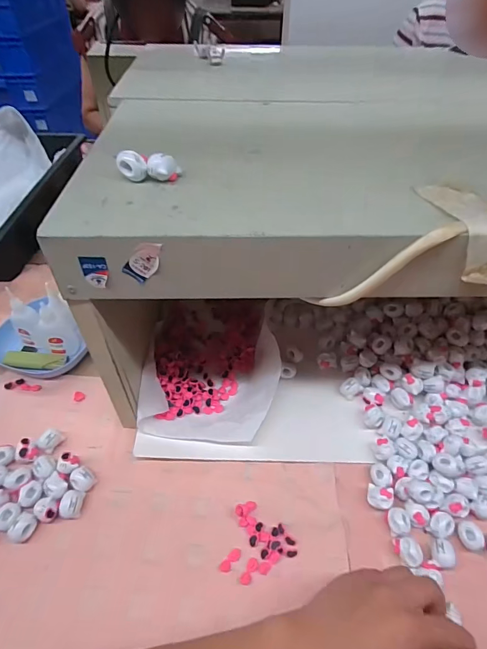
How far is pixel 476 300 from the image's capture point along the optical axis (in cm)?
48.9

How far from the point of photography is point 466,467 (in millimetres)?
416

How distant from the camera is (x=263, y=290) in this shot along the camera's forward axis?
0.41 metres

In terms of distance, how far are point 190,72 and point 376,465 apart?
24.15 inches

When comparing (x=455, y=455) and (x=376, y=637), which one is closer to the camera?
(x=376, y=637)

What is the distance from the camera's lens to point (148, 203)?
298mm

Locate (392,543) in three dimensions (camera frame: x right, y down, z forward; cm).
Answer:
(14.7, 21.6, 37.1)

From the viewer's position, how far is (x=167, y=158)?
309 mm

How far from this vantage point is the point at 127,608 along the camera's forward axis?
0.34 metres

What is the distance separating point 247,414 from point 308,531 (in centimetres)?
13.6

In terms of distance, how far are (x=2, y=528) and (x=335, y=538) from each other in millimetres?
333

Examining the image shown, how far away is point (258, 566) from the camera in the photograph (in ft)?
1.19

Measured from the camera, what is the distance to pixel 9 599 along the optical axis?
0.35 m

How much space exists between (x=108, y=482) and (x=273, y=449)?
21.4cm

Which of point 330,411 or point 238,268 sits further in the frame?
point 330,411

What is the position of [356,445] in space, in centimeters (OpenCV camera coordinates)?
(15.7, 16.8, 52.1)

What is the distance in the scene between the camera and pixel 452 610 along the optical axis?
32.1 centimetres

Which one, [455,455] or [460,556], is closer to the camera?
[460,556]

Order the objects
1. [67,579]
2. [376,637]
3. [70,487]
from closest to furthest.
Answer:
[376,637] < [67,579] < [70,487]

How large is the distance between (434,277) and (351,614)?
256 millimetres

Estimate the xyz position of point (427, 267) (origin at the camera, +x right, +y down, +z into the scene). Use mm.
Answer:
(142, -44, 291)

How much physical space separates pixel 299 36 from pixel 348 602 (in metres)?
1.91

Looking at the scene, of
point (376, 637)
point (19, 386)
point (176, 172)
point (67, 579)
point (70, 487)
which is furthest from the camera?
point (19, 386)
